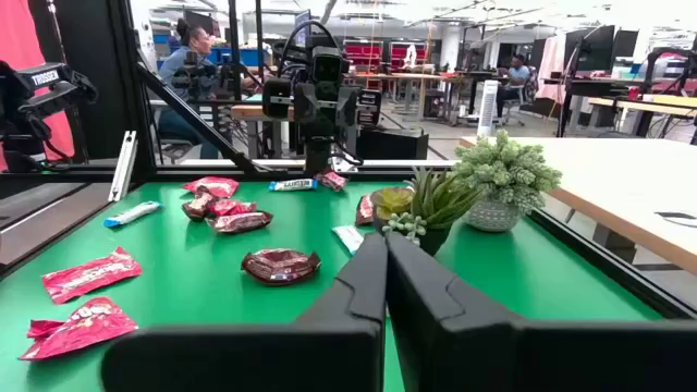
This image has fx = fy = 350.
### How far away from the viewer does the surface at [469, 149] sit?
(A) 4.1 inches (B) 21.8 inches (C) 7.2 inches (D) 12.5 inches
B

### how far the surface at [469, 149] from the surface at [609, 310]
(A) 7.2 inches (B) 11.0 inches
B

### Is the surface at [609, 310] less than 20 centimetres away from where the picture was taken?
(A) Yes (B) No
B

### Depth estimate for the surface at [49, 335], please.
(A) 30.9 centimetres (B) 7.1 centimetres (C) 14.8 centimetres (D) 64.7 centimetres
A

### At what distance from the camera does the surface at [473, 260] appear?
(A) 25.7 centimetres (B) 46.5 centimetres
B

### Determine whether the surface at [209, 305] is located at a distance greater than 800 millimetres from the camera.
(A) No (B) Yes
A

